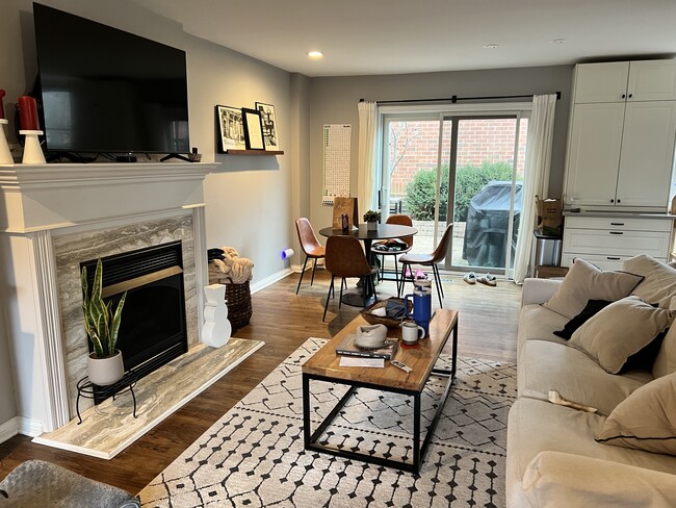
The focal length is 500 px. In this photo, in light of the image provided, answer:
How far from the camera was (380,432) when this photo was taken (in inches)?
103

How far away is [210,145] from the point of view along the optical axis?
460 cm

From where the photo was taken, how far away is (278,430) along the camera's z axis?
2643 millimetres

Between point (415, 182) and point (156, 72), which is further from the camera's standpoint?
point (415, 182)

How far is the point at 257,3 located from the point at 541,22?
6.89 feet

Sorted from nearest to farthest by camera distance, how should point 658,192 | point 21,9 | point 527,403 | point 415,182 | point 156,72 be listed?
point 527,403
point 21,9
point 156,72
point 658,192
point 415,182

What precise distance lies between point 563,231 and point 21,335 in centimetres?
481

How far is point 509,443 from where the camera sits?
1.85 m

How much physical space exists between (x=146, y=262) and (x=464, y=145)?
4180mm

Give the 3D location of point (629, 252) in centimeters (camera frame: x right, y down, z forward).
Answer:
(292, -2, 501)

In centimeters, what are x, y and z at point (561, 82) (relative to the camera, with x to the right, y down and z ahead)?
(245, -188, 550)

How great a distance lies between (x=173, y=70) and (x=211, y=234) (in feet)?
5.21

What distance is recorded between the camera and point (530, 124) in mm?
5637

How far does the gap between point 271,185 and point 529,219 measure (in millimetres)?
2998

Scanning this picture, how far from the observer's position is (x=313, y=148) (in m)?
6.51

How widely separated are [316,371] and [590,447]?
1.15 metres

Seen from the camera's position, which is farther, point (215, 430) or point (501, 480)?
point (215, 430)

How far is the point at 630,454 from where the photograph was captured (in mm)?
1658

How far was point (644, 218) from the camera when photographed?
4.90 meters

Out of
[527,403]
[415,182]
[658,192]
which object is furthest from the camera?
[415,182]

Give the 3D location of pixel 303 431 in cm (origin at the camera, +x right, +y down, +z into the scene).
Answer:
(-18, 92, 261)

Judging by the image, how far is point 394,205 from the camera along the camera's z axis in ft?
21.5

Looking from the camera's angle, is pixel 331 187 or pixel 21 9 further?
pixel 331 187
